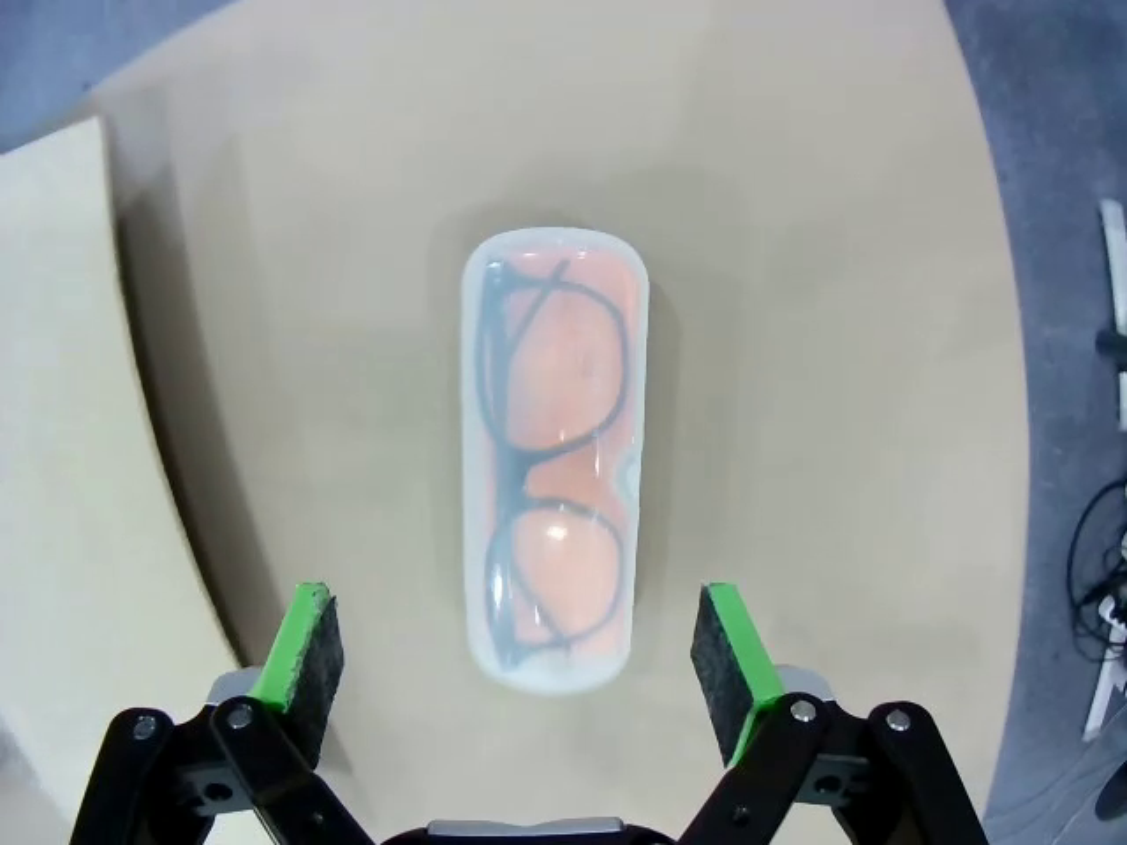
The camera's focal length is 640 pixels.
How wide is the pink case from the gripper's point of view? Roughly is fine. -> 7 centimetres
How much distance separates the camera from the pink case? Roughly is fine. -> 24 centimetres
